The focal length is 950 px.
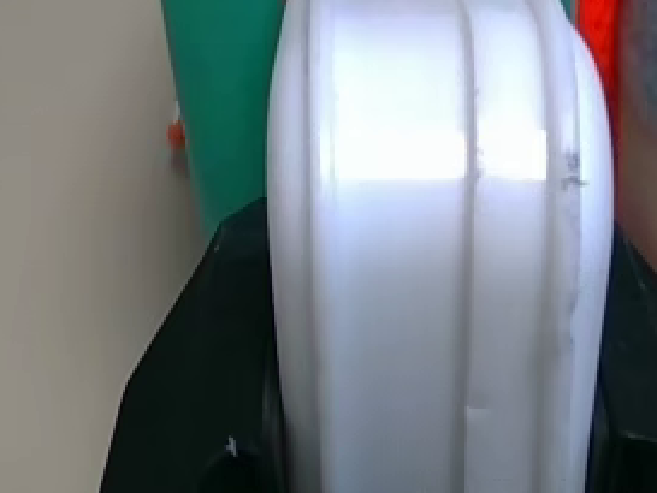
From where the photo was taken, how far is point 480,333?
0.249 feet

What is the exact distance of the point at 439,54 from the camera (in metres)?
0.077

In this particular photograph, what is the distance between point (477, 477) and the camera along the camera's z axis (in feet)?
0.264

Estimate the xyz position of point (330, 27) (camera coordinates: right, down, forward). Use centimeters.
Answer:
(0.0, -1.9, 7.9)

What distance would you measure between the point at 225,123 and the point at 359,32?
0.111m

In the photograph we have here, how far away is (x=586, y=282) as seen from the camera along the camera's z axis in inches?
2.99

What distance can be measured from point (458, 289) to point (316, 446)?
0.060ft

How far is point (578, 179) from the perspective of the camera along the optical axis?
0.073 meters

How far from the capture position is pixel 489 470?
0.080 meters

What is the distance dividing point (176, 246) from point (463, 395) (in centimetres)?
28.0

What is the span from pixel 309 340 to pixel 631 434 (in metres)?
0.027

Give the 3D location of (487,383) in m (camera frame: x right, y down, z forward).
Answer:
(0.013, 0.011, 0.078)

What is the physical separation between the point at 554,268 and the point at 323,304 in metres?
0.018

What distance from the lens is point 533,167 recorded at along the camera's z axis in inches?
2.85

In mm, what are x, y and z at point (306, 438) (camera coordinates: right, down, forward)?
(-2, 16, 81)

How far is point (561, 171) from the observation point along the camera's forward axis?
0.073 metres

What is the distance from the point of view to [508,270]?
0.243 ft
